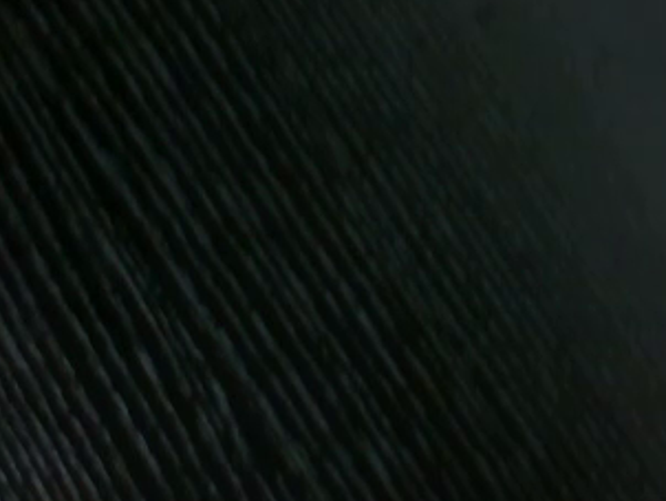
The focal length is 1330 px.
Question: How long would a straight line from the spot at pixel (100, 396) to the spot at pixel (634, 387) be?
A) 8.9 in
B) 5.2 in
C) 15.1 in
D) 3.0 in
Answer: B

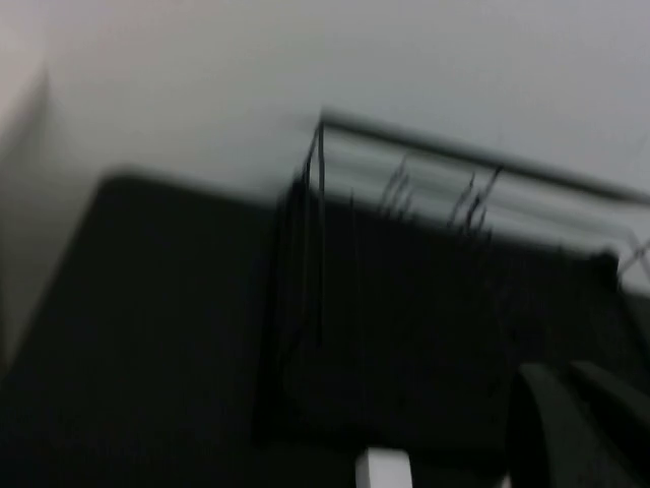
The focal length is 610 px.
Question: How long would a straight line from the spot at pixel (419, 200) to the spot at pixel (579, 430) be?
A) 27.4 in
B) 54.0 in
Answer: A

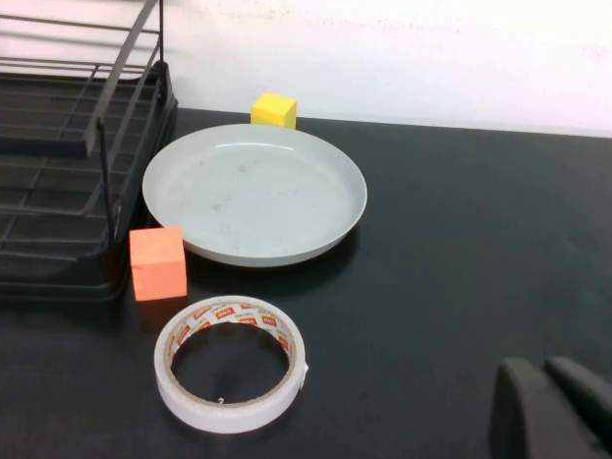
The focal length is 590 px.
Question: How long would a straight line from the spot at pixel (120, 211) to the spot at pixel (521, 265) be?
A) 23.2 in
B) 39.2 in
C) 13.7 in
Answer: C

